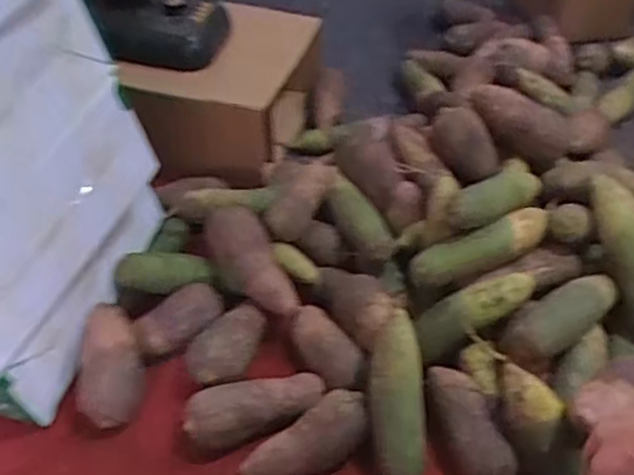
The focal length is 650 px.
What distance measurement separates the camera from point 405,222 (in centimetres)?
93.9

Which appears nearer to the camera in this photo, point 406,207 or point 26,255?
point 26,255

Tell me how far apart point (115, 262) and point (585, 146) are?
759 millimetres

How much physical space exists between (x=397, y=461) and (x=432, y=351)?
167 mm

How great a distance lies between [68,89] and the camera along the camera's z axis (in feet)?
2.277

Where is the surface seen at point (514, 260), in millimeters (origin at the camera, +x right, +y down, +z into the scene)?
(254, 30, 840)

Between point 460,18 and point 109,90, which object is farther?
point 460,18

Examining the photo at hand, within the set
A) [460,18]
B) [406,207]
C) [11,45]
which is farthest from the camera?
[460,18]

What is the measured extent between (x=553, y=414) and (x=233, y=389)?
0.355 m

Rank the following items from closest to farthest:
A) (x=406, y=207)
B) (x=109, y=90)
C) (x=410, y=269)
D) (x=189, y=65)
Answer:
(x=109, y=90)
(x=410, y=269)
(x=406, y=207)
(x=189, y=65)

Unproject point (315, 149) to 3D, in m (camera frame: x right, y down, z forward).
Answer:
(-0.003, -0.165, 1.229)

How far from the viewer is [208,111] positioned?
3.497 ft

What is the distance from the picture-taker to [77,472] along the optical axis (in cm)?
72.4

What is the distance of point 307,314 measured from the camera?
853mm

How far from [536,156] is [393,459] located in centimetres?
54.0

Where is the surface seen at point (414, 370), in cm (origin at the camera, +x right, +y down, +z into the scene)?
(10.7, 14.7, 71.2)

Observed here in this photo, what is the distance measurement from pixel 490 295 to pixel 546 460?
0.666 feet

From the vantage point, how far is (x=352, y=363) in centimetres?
79.1

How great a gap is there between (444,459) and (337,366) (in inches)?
6.54

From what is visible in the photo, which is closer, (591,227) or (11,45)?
(11,45)

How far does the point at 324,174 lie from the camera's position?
101.5cm

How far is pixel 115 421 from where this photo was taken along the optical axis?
0.766 m

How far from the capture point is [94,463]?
735 millimetres
